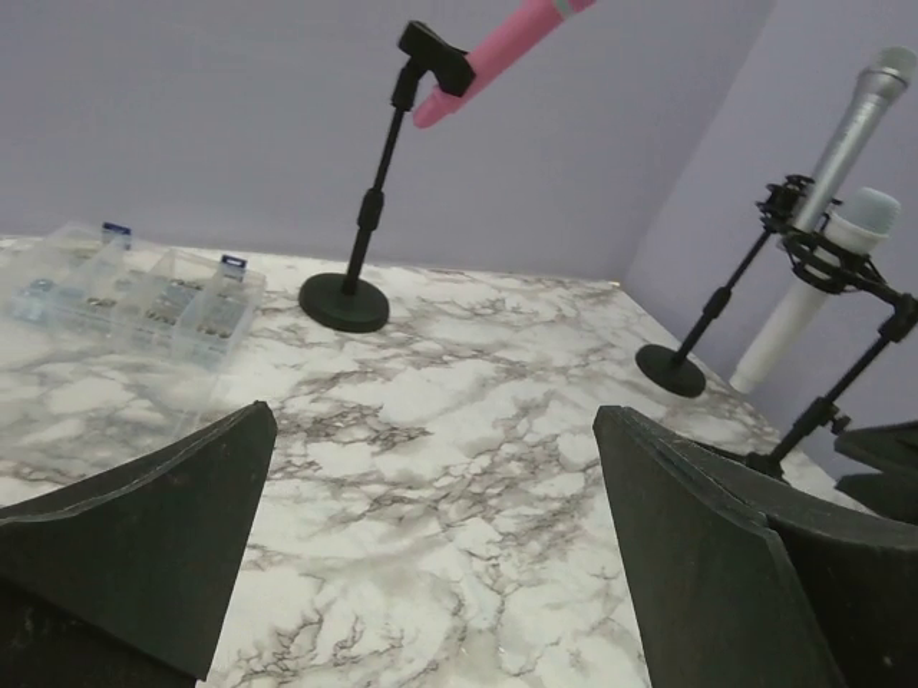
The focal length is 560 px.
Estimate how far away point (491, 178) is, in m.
0.815
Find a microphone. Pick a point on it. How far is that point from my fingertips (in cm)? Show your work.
Where the fingertips would meet: pixel (438, 421), depth ~ 14.9 cm
Microphone: pixel (489, 58), depth ~ 50.9 cm
Forward = object depth - fingertip depth = 50.9 - 14.9 = 36.0 cm
Right of the fingertips ~ 3.1 cm
Down from the fingertips ~ -28.6 cm
Straight-line distance = sqrt(forward**2 + right**2 + down**2) = sqrt(36.0**2 + 3.1**2 + (-28.6)**2) = 46.1 cm
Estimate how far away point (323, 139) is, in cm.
67.2
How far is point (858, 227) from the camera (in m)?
0.501
